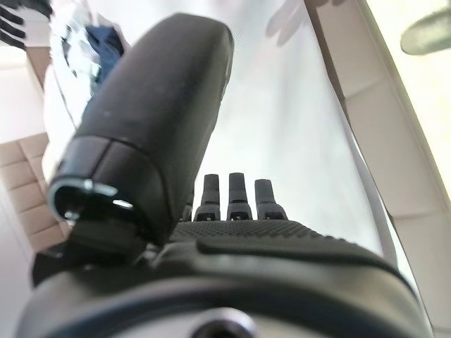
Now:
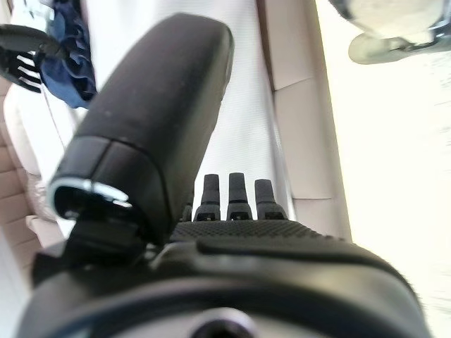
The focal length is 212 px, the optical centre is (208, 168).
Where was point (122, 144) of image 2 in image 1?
on the gripper
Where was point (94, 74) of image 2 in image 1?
hidden
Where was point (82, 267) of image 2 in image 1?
on the gripper
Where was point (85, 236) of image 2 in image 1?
on the gripper
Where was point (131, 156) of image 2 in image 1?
on the gripper
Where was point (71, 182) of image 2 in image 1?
on the gripper
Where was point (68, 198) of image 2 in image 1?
on the gripper
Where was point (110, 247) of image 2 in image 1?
on the gripper
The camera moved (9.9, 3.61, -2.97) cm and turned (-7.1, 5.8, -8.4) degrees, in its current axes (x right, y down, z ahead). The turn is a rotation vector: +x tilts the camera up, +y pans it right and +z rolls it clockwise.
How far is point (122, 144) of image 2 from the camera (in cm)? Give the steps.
In image 1: it moves with the camera, so can't triangulate
Depth by eye ~ 5.2 cm
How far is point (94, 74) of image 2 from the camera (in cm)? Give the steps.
In image 1: hidden, so can't triangulate
Depth by eye ~ 48.5 cm
